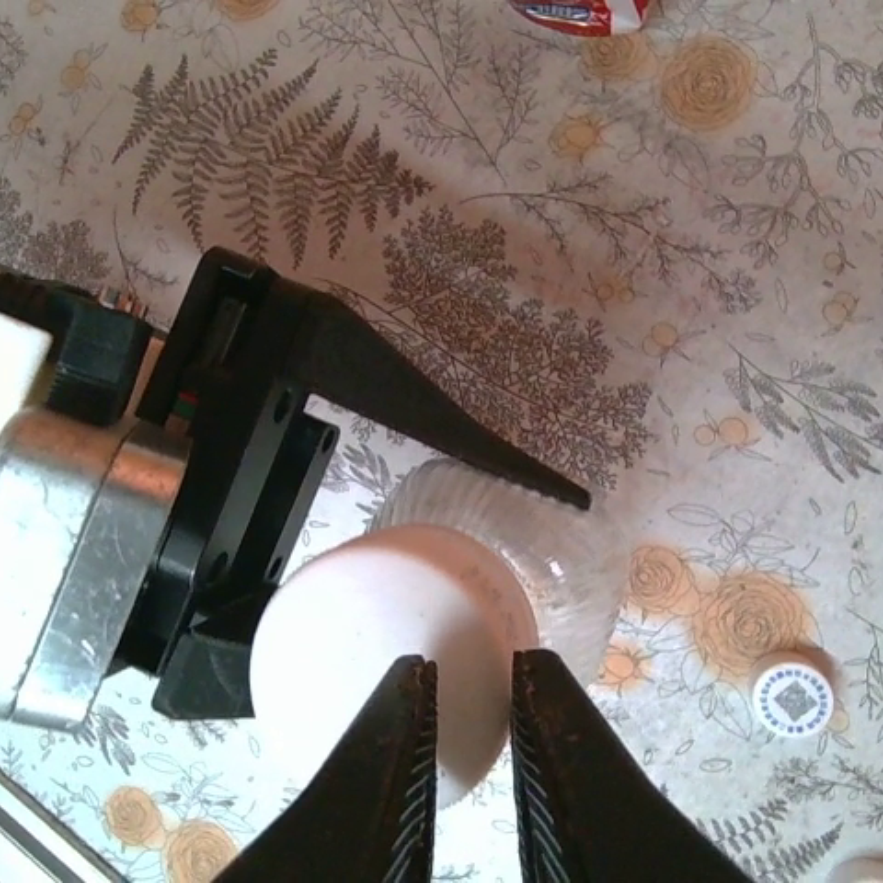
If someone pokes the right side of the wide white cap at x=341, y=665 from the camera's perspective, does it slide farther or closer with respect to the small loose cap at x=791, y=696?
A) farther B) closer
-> A
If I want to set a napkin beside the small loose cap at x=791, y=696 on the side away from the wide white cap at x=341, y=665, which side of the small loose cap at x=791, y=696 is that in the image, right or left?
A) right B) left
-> A
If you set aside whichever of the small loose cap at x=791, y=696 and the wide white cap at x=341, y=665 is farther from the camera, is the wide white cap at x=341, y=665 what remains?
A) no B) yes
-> B
